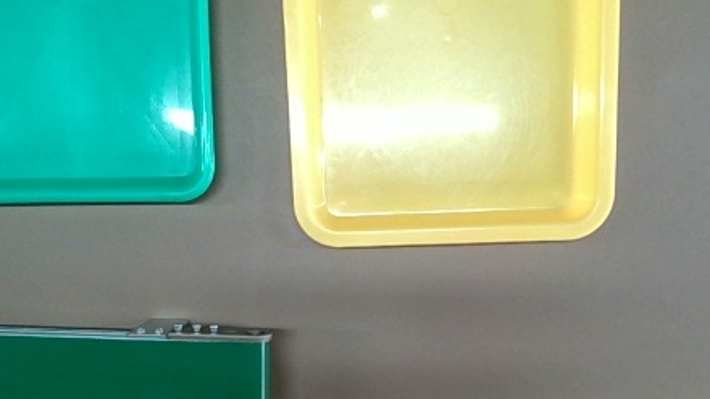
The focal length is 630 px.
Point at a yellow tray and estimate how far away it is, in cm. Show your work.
Pixel: (454, 26)
Edge pixels: (288, 75), (615, 75)
Size in the image = 615 - 288 = 327 px
Actual size ≈ 26.4 cm
Distance from the camera = focal length · actual size / size in the image = 630 · 26.4 / 327 = 50.9 cm
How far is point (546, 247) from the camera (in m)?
0.544
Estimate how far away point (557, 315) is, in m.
0.554
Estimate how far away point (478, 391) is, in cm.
56.7
